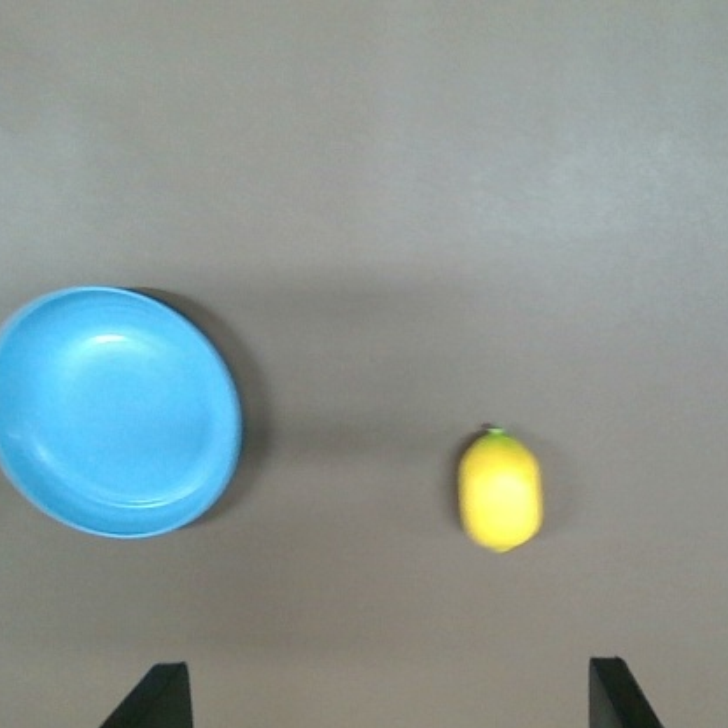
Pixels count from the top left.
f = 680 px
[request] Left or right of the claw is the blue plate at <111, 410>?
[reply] left
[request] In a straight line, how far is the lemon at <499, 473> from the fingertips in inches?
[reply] around 12.6 inches
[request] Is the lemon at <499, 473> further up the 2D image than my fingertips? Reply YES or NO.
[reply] YES
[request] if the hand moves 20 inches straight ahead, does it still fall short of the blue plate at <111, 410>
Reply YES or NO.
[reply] NO
